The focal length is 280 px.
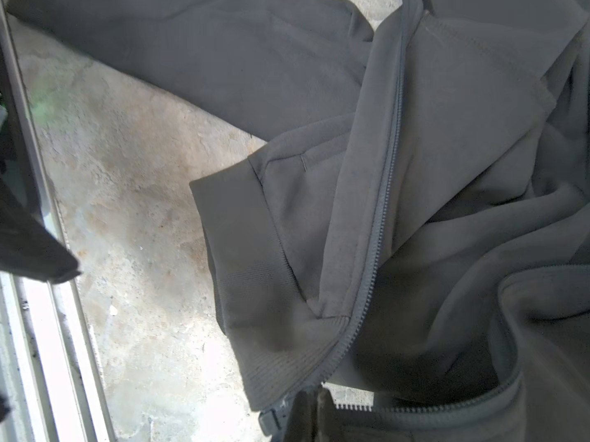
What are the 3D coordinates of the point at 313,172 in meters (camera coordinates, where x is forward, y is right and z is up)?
(0.244, 0.017, 0.038)

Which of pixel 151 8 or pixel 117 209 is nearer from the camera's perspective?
pixel 117 209

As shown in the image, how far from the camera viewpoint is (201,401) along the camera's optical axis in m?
0.226

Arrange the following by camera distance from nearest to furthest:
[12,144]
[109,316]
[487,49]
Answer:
[487,49] → [109,316] → [12,144]

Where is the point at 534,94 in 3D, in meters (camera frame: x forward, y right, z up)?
(0.197, 0.171, 0.084)

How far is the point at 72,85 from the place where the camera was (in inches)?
11.91

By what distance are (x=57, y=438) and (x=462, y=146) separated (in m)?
0.385

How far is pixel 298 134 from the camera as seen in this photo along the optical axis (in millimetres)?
255

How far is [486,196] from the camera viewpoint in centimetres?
20.2

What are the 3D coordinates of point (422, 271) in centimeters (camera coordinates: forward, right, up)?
(19.9, 9.5, -3.6)

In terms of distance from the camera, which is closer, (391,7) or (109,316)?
(109,316)

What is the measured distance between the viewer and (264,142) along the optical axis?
0.268 m

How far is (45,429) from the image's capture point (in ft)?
0.748

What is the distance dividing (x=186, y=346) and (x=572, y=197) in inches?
12.60

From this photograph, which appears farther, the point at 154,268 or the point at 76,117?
the point at 76,117

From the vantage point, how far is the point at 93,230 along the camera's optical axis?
0.877ft

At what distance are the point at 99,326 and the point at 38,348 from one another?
0.178ft

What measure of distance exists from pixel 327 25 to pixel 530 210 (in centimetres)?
23.4

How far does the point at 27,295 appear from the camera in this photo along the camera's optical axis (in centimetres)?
25.6

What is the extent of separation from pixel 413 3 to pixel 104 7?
0.979ft

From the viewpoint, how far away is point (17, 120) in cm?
29.3

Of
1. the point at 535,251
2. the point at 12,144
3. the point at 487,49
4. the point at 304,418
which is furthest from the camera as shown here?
the point at 12,144

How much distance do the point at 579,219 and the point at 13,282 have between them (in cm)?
46.1
